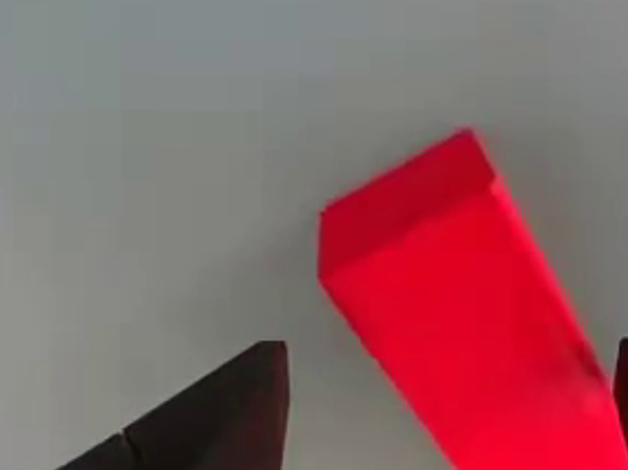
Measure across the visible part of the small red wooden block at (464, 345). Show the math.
Real span: about 2.9 cm
Edges: (395, 384), (563, 292)
Span in pixels = sqrt((563 - 395)^2 + (384 - 292)^2) = 192 px
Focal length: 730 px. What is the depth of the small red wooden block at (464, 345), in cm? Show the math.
Depth = focal length * real span / span in pixels = 730 * 2.9 / 192 = 11.0 cm
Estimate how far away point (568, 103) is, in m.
0.118
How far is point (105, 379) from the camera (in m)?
0.134
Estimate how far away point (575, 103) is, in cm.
11.8
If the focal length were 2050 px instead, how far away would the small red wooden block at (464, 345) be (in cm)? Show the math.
Depth = focal length * real span / span in pixels = 2050 * 2.9 / 192 = 31.0 cm
